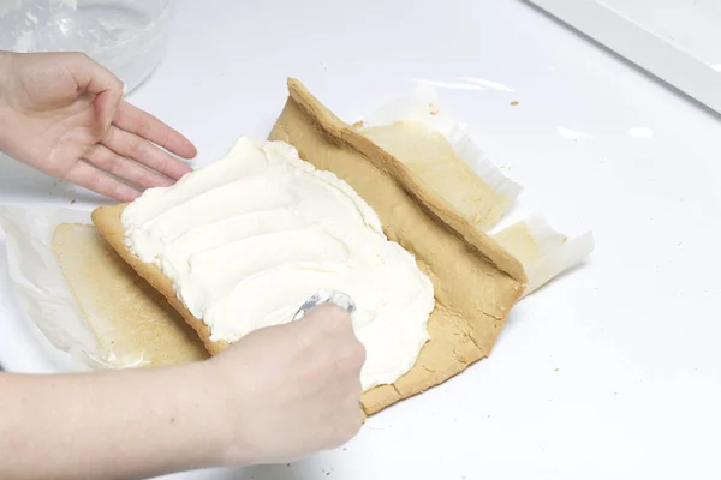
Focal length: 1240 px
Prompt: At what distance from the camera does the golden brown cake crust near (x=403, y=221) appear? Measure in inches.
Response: About 37.5in.

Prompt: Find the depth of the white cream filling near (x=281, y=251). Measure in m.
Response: About 0.914m.

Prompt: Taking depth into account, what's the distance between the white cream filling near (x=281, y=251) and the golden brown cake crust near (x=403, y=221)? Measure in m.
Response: About 0.101m.

